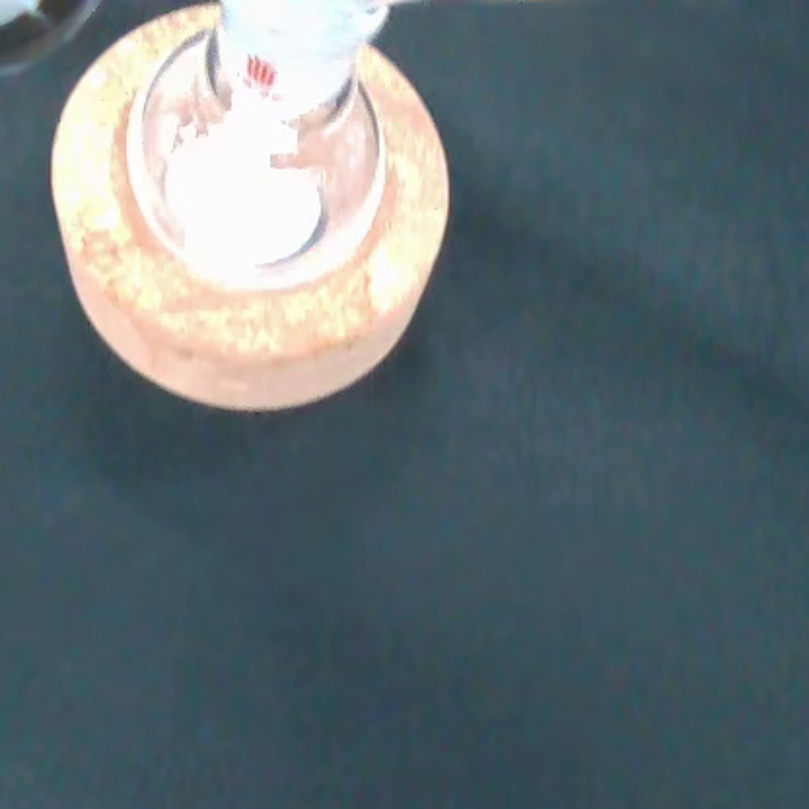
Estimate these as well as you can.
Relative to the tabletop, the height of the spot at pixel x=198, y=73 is 2.0 inches.
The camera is 9.4 inches above the tabletop.
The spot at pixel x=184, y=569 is 0.0 inches above the tabletop.
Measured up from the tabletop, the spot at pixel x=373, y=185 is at 1.3 inches.
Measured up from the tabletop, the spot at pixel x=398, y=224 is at 1.1 inches.
